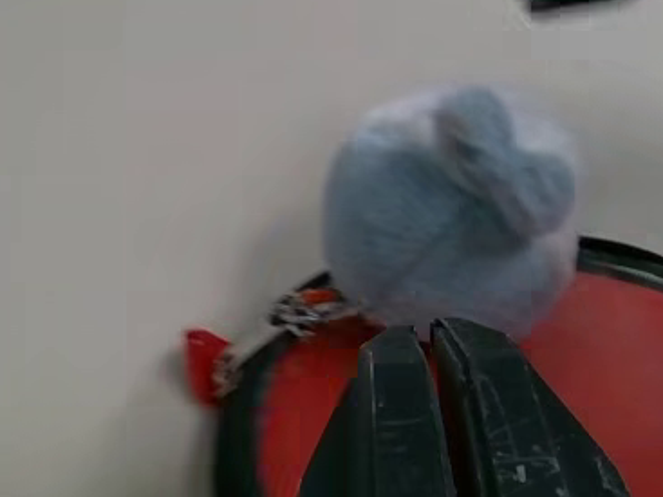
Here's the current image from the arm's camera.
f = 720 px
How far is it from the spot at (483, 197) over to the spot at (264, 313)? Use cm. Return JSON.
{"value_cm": 10.0}

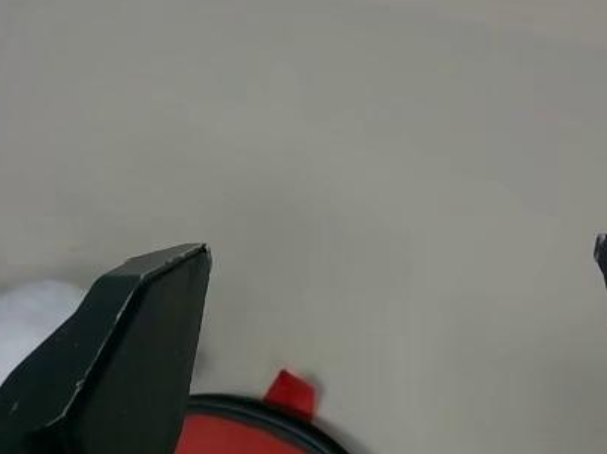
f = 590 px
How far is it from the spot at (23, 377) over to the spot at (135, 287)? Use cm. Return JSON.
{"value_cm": 1.7}

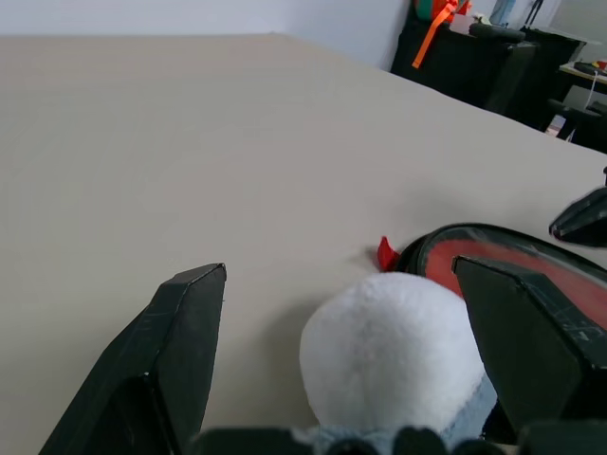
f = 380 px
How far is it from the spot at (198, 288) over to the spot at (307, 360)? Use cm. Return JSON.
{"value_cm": 6.8}

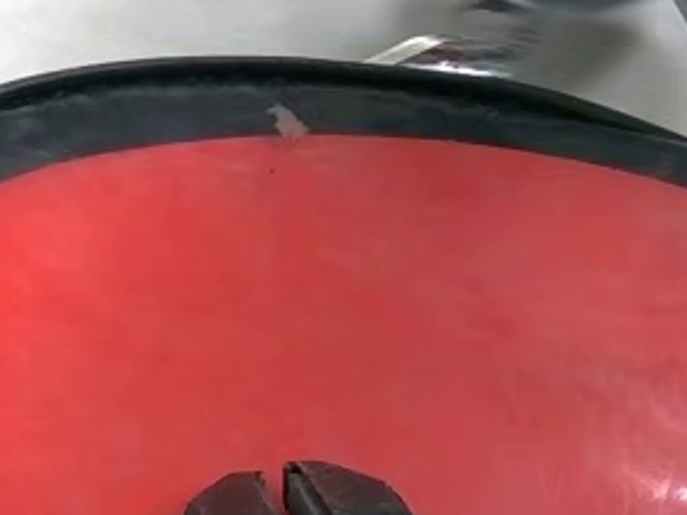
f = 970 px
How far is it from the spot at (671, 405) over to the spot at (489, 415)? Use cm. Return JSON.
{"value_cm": 2.3}

